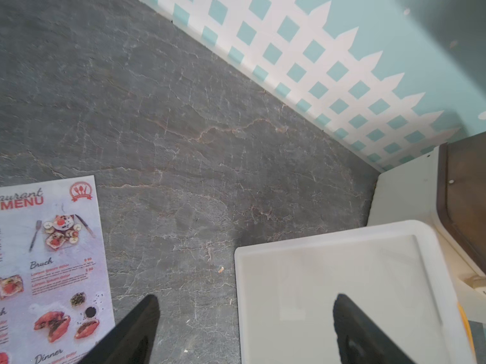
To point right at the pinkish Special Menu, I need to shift 20.2 cm left and 9.9 cm down.
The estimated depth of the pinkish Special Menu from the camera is 19.8 cm.
